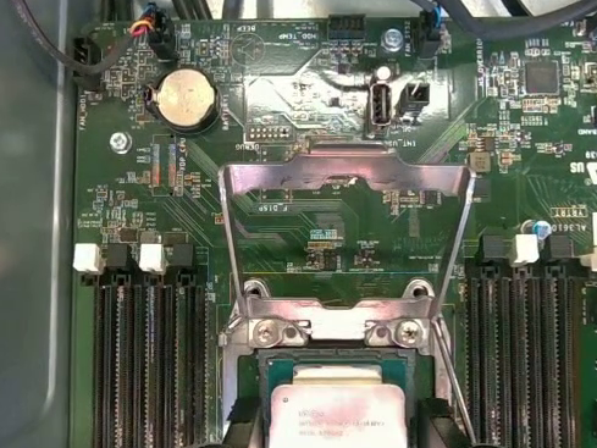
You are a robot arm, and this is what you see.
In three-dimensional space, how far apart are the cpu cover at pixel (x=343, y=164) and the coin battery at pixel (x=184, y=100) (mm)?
That's roughly 57 mm.
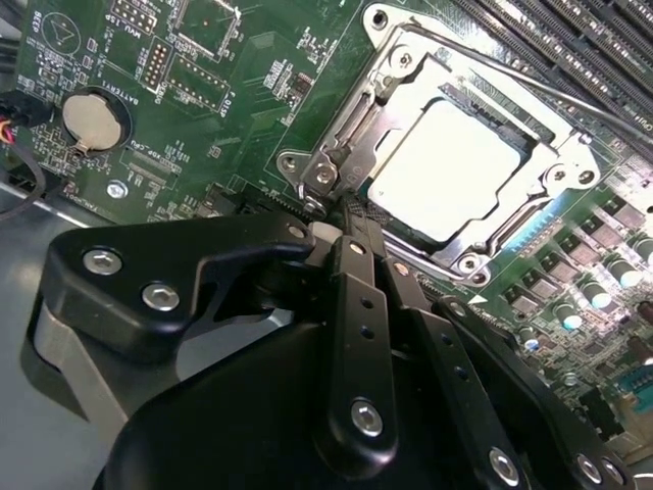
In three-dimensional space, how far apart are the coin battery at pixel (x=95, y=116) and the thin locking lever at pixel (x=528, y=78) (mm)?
That's roughly 145 mm.
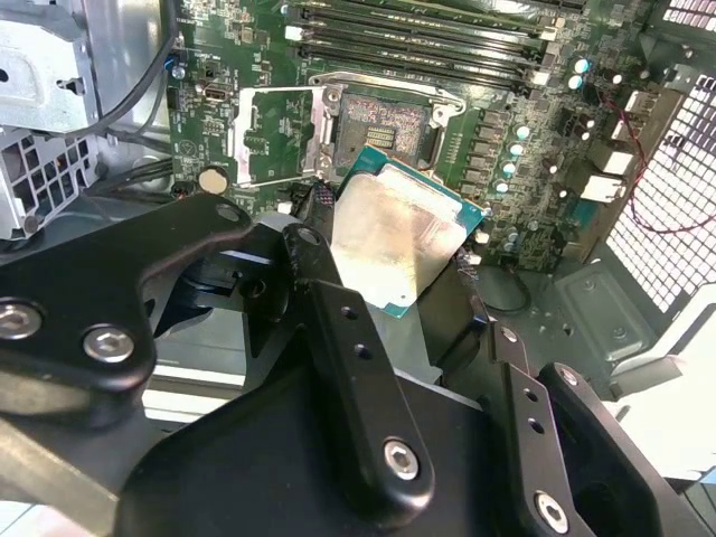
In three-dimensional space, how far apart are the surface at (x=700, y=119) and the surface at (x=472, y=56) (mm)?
That's roughly 129 mm.
